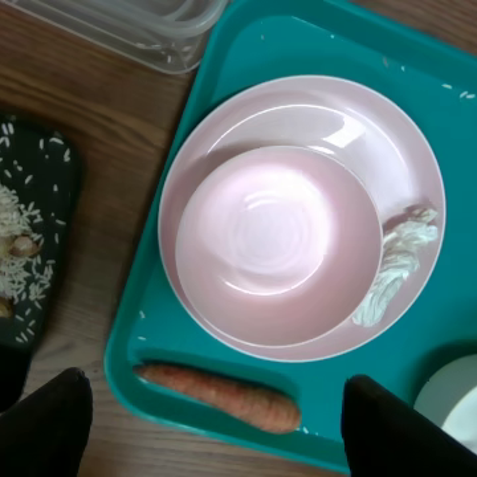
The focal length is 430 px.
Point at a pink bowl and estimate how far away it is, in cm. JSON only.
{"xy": [277, 239], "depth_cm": 28.8}
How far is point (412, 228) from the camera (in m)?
0.28
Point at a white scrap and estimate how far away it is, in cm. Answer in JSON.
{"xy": [396, 259], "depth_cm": 28.1}
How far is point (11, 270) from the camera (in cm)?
28.4
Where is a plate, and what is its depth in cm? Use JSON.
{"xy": [403, 158], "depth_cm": 27.5}
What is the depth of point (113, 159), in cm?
27.8
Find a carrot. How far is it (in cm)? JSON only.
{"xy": [217, 390], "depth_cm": 30.1}
